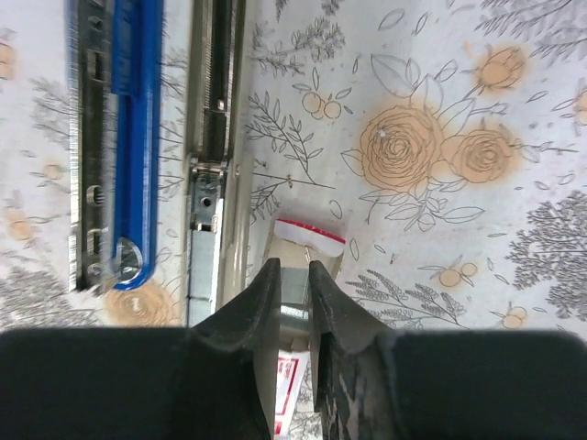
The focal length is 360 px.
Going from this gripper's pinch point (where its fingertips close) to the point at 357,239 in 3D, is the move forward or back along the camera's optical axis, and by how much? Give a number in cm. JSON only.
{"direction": "forward", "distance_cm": 4.3}

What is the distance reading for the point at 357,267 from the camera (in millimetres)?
198

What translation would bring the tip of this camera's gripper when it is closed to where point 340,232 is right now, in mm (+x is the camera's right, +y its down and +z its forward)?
(24, -14, 42)

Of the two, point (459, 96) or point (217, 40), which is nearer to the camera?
point (217, 40)

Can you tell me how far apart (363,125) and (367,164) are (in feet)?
0.063

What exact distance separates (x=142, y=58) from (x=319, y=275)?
4.89 inches

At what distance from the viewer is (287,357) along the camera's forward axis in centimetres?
20.1

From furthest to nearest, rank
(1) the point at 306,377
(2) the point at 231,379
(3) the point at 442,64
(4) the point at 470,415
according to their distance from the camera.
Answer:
(1) the point at 306,377
(3) the point at 442,64
(2) the point at 231,379
(4) the point at 470,415

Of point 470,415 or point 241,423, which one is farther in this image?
point 241,423

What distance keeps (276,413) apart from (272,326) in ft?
0.481

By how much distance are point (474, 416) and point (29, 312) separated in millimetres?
261

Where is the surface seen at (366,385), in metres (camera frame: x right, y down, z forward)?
(0.009, 0.020, 0.044)

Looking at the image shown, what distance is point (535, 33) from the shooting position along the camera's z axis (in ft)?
0.518

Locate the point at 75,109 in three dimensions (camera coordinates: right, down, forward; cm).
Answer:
(-9.2, -4.8, 14.8)

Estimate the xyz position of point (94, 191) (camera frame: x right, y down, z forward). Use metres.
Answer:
(-0.091, -0.015, 0.161)

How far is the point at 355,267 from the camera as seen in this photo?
0.648 feet

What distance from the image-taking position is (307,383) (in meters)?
0.224

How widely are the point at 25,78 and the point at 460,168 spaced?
21.9cm

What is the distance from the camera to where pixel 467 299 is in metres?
0.201

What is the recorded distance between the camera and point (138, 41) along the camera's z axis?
15.3 cm

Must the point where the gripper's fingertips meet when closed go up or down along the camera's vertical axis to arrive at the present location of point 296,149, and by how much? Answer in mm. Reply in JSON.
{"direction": "up", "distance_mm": 55}

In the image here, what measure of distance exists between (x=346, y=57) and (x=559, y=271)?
16.1cm

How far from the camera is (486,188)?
0.593 ft

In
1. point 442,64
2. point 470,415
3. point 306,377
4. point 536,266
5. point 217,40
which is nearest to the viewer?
point 470,415

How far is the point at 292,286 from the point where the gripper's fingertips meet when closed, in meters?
0.052

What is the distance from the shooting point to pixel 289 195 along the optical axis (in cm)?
18.6
